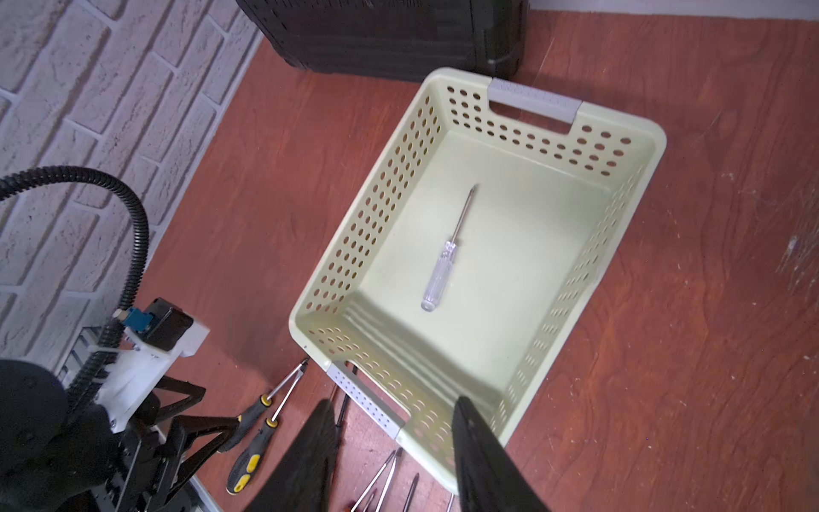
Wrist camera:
[INFO] fingertips → the screwdriver located at [433, 294] (millimeters): 227
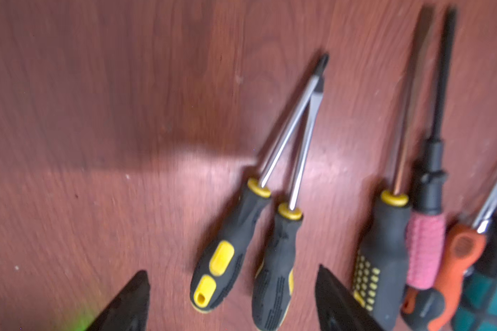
[INFO] fingertips → the orange-and-black-handled screwdriver located at [429, 306] (millimeters): 168
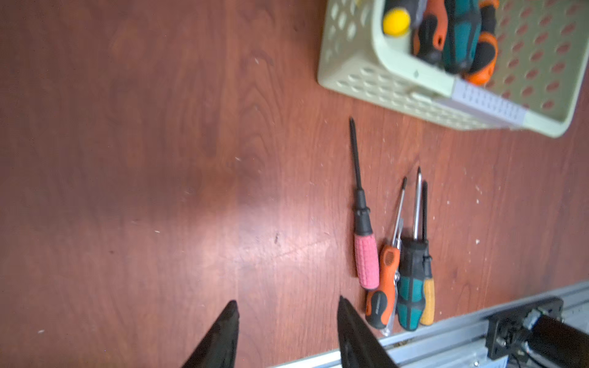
[INFO] fingertips → the screwdriver located at [365, 242] (millimeters): 130
